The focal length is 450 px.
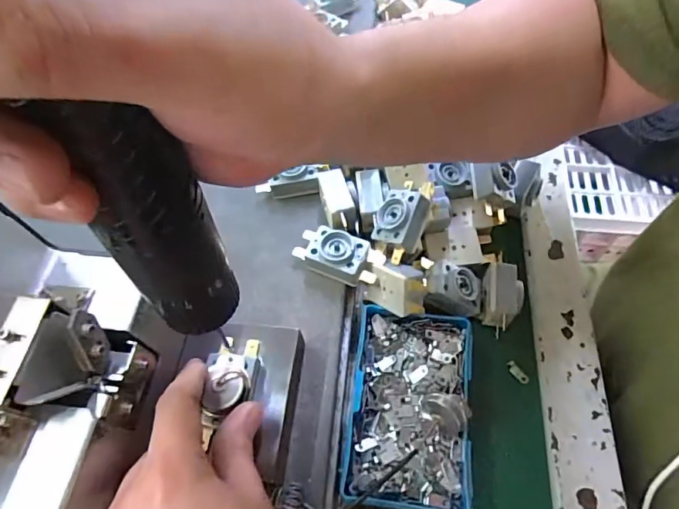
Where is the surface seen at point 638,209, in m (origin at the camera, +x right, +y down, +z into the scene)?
(0.402, -0.061, 0.604)

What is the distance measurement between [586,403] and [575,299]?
0.072 metres

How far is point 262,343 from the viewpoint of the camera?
26.0cm

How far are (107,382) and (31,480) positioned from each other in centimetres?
4.4

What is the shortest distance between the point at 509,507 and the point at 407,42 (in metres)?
0.258

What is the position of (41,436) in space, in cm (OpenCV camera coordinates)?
(-12.7, 7.7, 19.1)

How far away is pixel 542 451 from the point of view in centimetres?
27.6

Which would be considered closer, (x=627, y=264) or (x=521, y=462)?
(x=521, y=462)

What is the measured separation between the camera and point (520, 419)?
11.33 inches

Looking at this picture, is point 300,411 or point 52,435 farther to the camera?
point 300,411

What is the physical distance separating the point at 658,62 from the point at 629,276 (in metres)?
0.163

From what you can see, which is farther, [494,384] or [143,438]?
[494,384]

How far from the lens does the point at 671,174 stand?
26.16 inches

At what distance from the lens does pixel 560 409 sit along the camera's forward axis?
0.927 feet

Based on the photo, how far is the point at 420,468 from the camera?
261 mm

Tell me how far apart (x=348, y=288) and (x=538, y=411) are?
144 millimetres

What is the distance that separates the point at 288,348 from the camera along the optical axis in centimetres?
25.8

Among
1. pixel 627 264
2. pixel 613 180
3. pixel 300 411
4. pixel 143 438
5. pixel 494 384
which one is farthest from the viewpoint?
pixel 613 180

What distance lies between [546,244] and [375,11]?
0.288 metres

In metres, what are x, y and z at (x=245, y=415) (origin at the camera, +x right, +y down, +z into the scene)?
(-0.046, 0.079, 0.220)

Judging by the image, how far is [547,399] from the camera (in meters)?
0.286

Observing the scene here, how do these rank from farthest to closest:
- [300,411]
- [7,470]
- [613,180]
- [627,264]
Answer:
[613,180], [627,264], [300,411], [7,470]

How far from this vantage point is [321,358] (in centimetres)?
27.8
